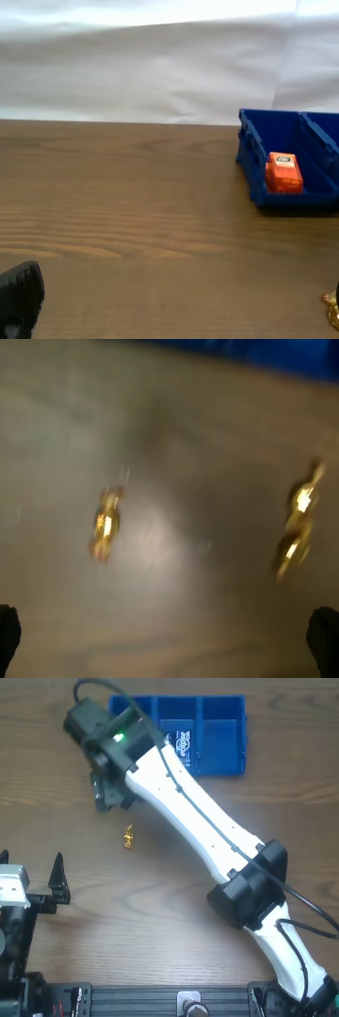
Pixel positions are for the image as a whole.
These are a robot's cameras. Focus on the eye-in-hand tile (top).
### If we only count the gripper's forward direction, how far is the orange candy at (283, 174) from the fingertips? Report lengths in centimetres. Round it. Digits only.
29

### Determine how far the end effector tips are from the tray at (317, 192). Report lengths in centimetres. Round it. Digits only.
36

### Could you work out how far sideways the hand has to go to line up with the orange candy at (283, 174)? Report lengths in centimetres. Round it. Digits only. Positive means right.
11

